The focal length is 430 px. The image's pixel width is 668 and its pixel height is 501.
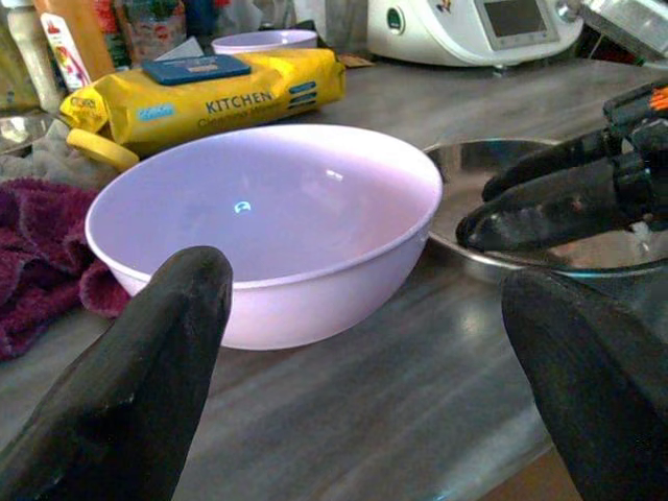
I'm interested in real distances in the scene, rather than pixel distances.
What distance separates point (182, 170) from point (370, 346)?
0.128 metres

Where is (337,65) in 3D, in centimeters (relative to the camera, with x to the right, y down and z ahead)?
(0.2, -18.3, 42.1)

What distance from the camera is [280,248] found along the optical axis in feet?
0.701

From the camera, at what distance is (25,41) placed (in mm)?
457

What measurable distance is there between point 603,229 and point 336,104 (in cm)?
37.0

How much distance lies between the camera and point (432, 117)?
42.7 cm

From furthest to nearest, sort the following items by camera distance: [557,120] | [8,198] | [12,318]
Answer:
[557,120] → [8,198] → [12,318]

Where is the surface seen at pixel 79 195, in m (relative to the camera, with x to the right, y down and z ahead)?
(-0.147, -0.030, 0.240)

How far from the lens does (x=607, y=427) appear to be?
6.5 centimetres

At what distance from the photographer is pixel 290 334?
14.0 cm

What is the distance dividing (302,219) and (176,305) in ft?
0.514

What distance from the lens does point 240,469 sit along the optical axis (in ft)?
0.451

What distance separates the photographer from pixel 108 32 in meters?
0.471

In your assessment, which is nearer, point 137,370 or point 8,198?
point 137,370

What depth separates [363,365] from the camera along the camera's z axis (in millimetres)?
169

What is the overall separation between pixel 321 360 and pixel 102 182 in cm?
20.2

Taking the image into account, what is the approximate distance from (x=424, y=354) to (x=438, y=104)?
35.9cm

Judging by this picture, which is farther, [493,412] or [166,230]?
[166,230]

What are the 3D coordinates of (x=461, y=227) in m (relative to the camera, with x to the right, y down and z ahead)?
(0.061, -0.010, 0.205)

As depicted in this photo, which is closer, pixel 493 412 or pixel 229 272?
pixel 229 272

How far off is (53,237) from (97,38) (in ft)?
1.024

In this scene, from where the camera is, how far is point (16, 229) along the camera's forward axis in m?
0.214

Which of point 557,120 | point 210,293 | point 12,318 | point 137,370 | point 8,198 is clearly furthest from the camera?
point 557,120
